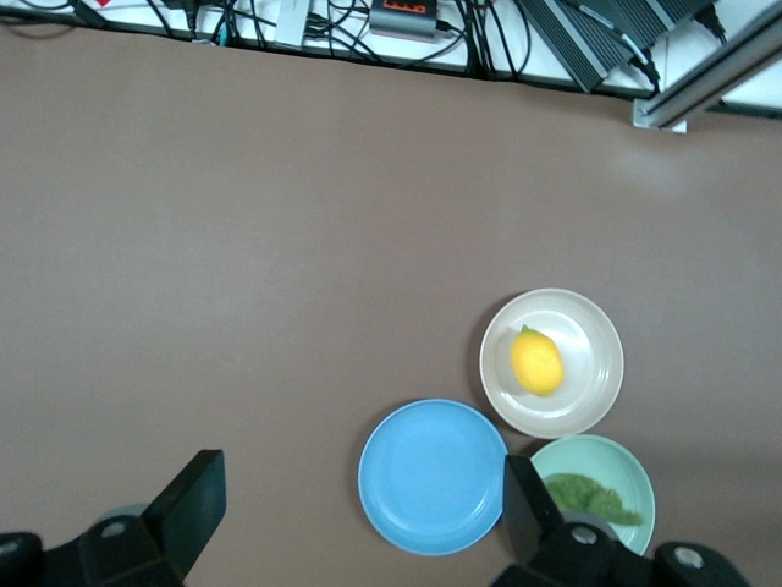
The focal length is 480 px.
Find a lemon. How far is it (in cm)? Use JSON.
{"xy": [537, 363], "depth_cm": 58.2}
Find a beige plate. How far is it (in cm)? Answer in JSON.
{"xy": [591, 343], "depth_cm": 64.7}
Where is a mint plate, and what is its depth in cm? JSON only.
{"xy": [627, 471], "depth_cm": 63.6}
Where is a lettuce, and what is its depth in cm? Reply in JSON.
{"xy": [593, 499], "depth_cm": 63.2}
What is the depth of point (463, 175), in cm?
66.2
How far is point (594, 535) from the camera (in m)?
0.104
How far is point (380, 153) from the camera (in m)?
0.655
